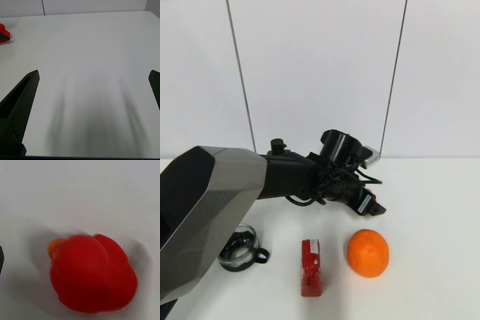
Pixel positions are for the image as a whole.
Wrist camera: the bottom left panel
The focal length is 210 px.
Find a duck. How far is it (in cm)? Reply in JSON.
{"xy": [93, 273], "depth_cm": 10.2}
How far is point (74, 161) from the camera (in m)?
0.155
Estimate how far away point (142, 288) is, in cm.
13.9
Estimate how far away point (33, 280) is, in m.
0.140
